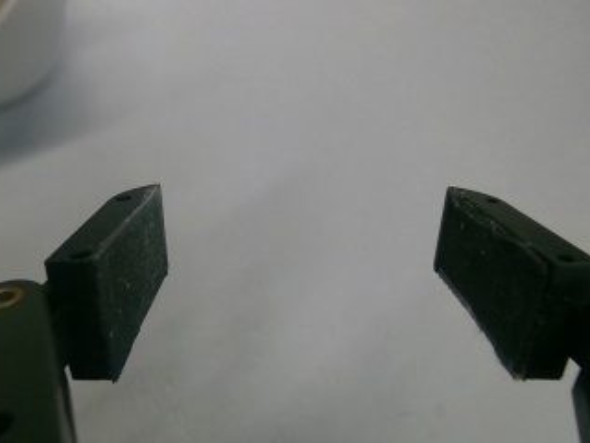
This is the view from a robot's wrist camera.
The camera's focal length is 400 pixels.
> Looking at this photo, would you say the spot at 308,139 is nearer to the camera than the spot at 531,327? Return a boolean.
false
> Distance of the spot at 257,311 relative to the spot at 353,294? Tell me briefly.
Roughly 43 millimetres in a straight line.
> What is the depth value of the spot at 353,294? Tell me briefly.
Maybe 174 millimetres.
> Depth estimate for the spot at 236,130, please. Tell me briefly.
Approximately 195 millimetres.
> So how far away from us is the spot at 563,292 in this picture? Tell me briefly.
The depth is 74 millimetres.
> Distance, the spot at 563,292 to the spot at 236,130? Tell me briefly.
Around 154 millimetres, point to point.
